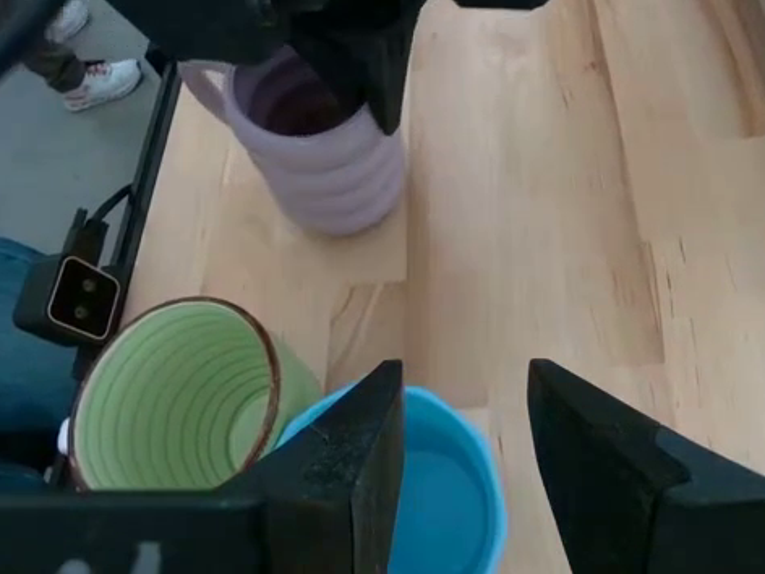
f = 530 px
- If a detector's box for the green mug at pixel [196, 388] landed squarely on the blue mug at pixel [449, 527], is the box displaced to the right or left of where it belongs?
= right
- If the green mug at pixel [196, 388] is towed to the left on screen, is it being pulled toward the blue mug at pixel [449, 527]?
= no
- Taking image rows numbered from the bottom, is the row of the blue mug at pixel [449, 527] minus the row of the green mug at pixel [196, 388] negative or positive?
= negative
